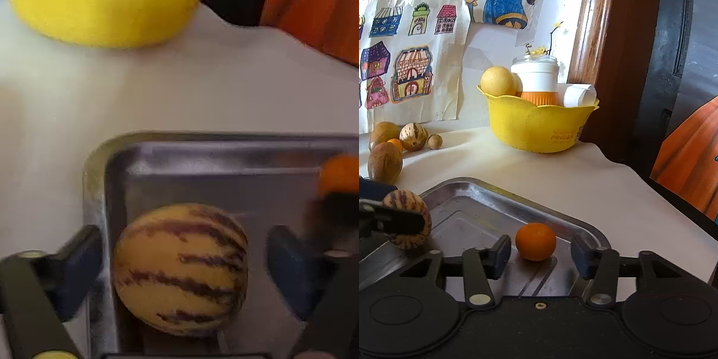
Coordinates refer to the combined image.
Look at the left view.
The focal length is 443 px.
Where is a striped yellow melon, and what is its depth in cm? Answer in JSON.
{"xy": [181, 269], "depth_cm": 14.0}
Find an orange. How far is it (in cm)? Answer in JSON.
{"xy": [348, 176], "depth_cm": 22.5}
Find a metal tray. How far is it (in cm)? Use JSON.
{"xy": [228, 161], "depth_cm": 25.2}
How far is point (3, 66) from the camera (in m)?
0.303
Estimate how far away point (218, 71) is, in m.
0.361
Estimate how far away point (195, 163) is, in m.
0.247
